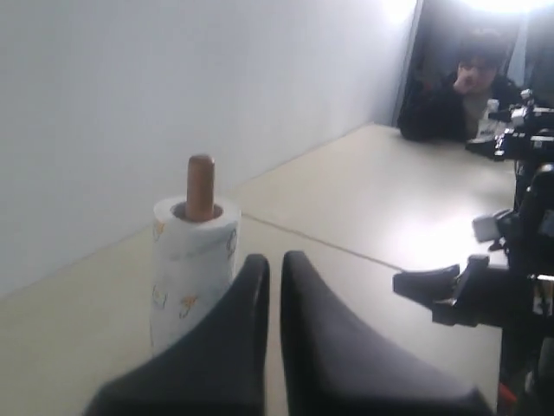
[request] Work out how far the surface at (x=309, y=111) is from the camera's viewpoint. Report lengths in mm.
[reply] Around 1465 mm.
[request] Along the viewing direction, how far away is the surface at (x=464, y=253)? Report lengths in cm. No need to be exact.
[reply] That's 94 cm.
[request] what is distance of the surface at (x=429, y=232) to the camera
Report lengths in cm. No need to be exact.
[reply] 103 cm or so.
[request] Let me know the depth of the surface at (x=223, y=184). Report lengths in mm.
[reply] The camera is 1136 mm from the surface at (x=223, y=184).
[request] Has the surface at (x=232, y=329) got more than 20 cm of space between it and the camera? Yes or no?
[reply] no
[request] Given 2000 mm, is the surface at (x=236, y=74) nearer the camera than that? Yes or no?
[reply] yes
